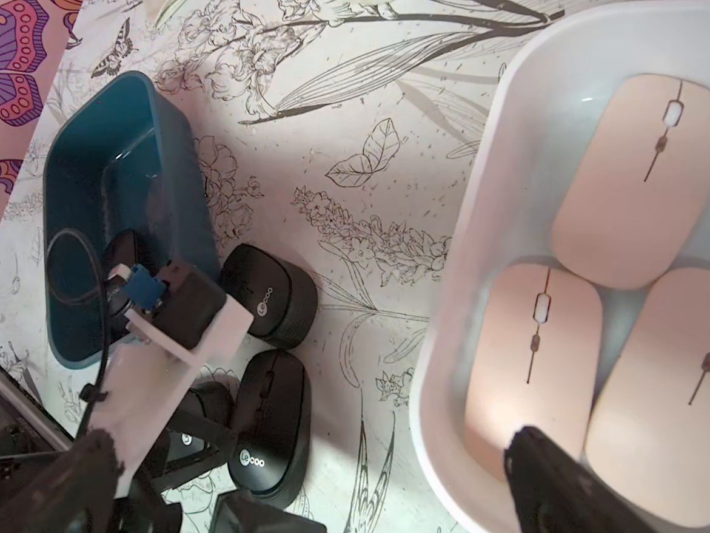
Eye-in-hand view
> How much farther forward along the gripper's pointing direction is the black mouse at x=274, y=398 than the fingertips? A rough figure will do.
Approx. 14 centimetres
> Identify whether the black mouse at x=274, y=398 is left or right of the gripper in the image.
Left
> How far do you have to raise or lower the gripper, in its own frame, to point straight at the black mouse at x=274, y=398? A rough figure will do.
Down: 14 centimetres
